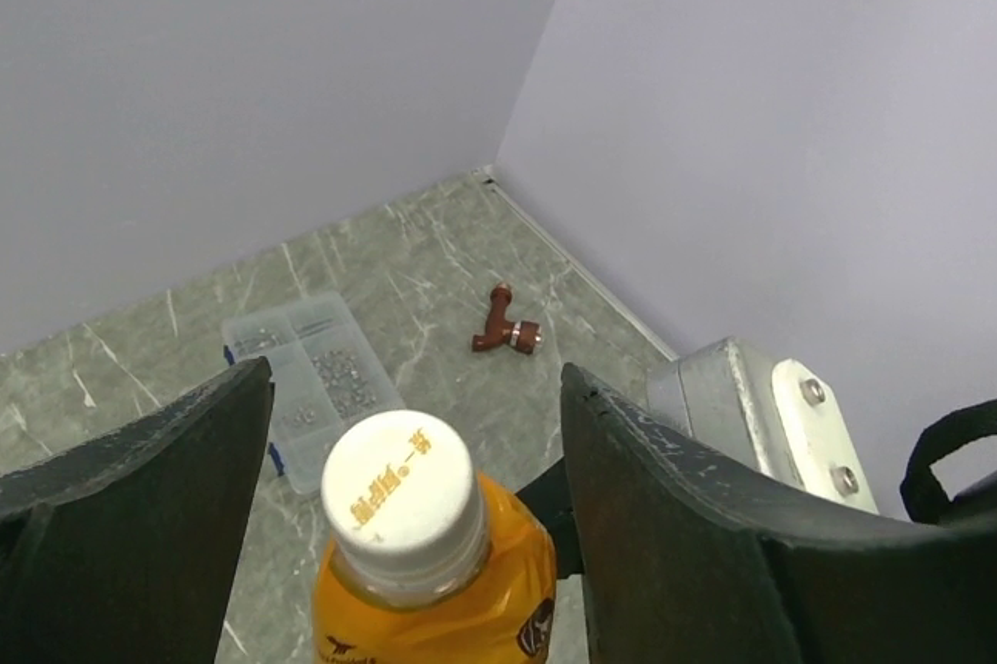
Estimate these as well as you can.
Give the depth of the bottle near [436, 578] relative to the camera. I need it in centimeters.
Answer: 13 cm
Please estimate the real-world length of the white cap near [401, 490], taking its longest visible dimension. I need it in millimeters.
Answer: 39 mm
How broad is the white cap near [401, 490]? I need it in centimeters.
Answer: 3 cm
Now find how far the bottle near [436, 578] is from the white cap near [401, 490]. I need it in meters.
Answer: 0.02 m
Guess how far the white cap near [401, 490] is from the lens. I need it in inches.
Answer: 5 in
